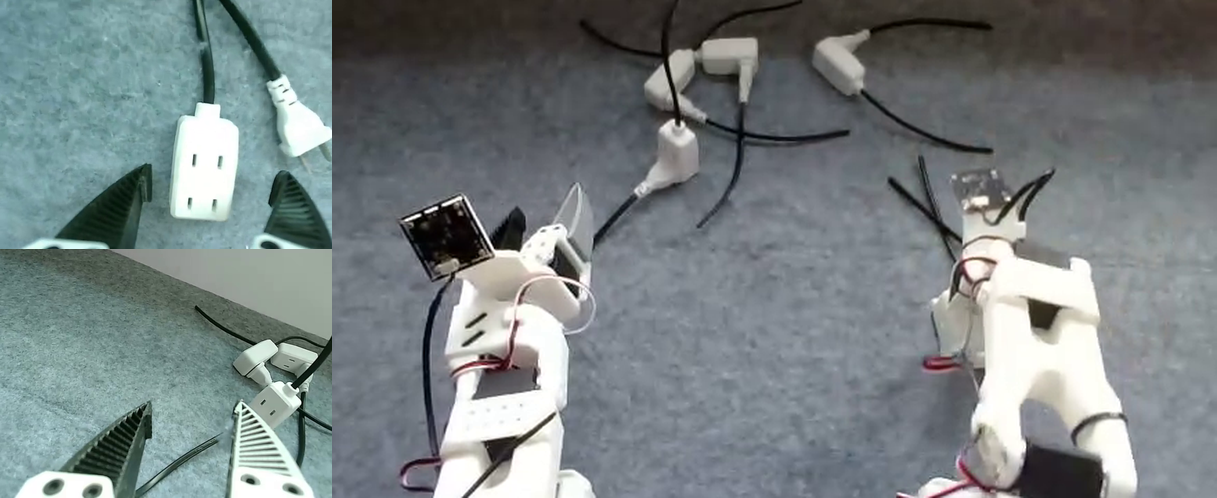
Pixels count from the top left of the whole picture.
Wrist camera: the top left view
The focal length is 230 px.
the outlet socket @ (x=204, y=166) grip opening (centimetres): 3
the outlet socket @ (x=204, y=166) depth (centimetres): 12
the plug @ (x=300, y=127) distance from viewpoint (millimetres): 122
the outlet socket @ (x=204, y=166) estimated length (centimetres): 6
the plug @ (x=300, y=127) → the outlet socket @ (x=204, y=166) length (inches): 2
